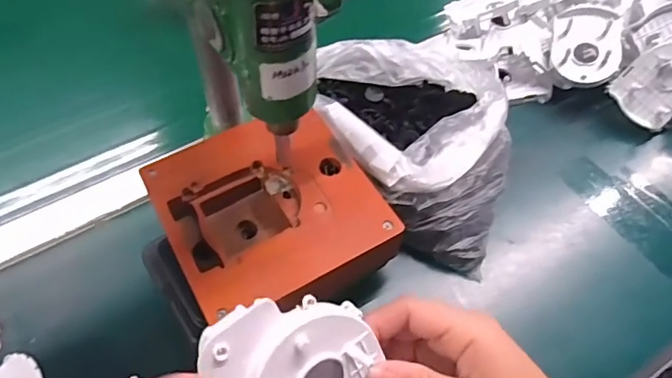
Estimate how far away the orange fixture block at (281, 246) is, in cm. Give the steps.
Endpoints: (181, 268), (374, 185)
Physical size ≈ 16.9 cm
Size in the image = √((374 - 181)² + (268 - 185)²) = 210 px
Focal length ≈ 500 px
Depth = focal length · physical size / size in the image = 500 · 16.9 / 210 = 40.2 cm
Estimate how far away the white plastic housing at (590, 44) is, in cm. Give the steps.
Endpoints: (587, 1), (587, 87)
Physical size ≈ 8.7 cm
Size in the image = 87 - 1 = 86 px
Depth = focal length · physical size / size in the image = 500 · 8.7 / 86 = 50.6 cm
